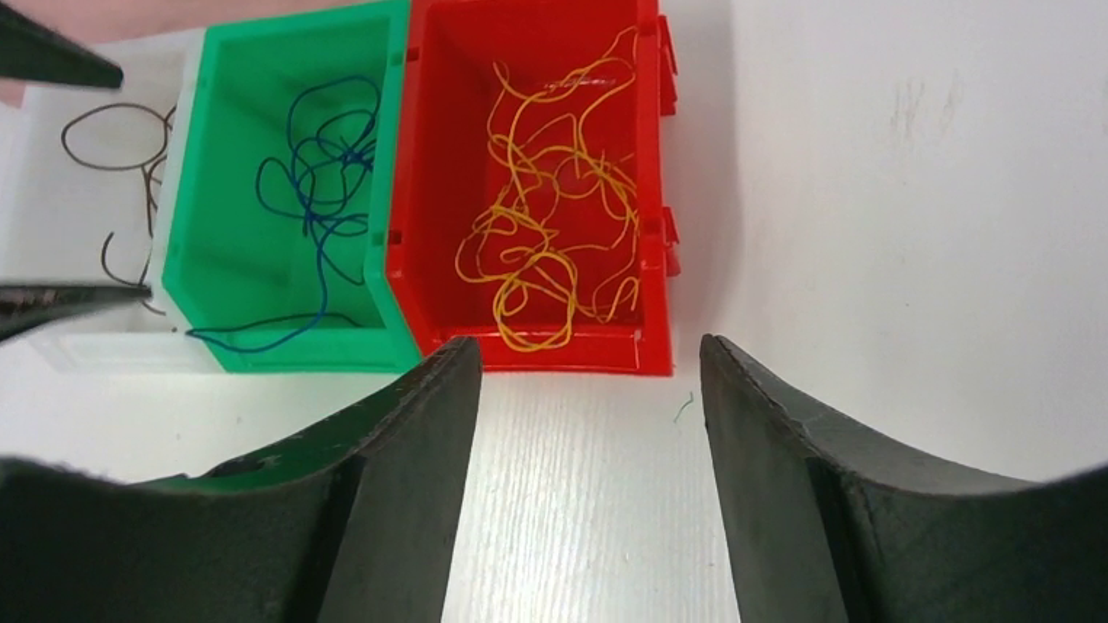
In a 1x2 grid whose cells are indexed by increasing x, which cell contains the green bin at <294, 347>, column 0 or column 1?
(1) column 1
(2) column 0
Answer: 2
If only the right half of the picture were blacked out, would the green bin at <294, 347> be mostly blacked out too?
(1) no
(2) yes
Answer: 1
